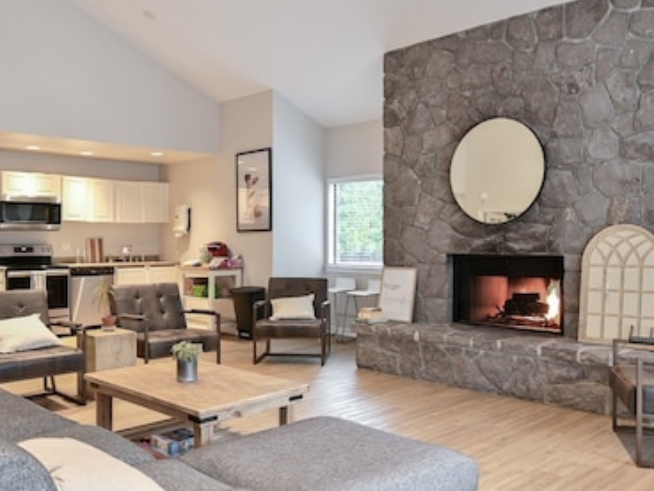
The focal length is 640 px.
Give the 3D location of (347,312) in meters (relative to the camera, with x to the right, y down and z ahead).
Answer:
(0.26, 0.84, 7.98)

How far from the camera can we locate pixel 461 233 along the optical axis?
5.79 meters

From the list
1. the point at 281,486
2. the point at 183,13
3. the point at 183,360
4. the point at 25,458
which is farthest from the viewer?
the point at 183,13

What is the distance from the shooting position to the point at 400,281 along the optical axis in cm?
617

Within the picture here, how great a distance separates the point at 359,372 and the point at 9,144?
5078mm

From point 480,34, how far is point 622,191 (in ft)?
6.12

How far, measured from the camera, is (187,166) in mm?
9073

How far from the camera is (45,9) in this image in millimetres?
7000

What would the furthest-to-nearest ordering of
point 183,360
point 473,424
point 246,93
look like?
1. point 246,93
2. point 473,424
3. point 183,360

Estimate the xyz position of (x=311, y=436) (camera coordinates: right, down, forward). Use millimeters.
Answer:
(-60, 750, 2496)

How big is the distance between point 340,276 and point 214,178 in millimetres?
2184

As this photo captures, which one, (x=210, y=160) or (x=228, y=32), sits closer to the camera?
(x=228, y=32)

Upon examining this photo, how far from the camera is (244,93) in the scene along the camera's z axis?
8037 millimetres

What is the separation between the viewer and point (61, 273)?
7.92m

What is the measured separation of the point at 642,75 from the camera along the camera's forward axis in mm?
4672

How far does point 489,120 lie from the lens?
5539 millimetres

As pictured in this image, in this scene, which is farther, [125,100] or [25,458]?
[125,100]

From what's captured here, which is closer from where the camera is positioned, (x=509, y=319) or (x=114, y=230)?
(x=509, y=319)

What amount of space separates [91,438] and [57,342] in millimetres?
2442

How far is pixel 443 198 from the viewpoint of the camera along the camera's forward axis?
592 cm

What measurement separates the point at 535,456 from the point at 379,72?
171 inches

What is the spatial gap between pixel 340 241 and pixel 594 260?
391 cm

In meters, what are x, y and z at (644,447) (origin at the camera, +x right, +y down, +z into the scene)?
(1.93, 1.23, 3.86)
